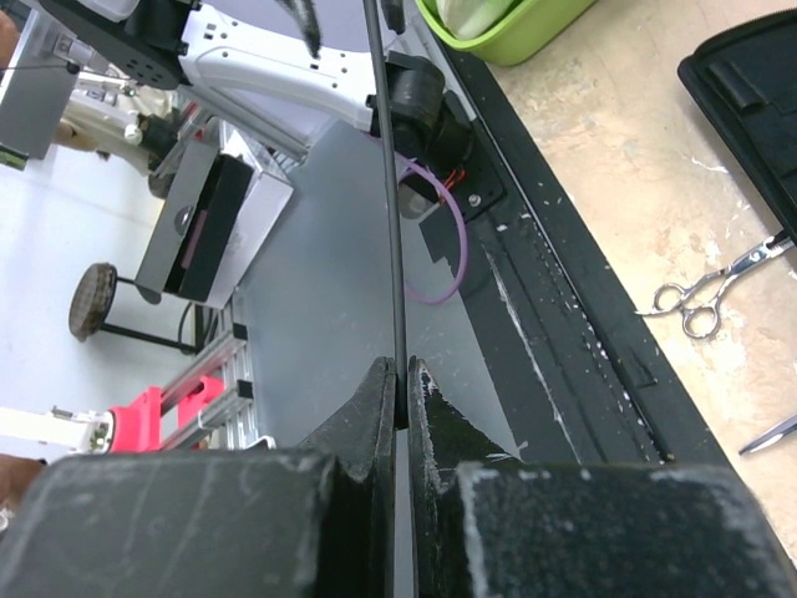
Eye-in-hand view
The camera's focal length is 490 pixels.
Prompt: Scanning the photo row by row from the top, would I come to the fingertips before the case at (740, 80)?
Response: no

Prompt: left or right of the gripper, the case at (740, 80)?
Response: right

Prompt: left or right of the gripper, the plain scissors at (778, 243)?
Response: right

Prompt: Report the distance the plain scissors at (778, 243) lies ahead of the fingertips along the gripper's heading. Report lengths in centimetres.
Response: 18.6 cm

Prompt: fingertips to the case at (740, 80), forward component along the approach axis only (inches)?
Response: 11.8 in

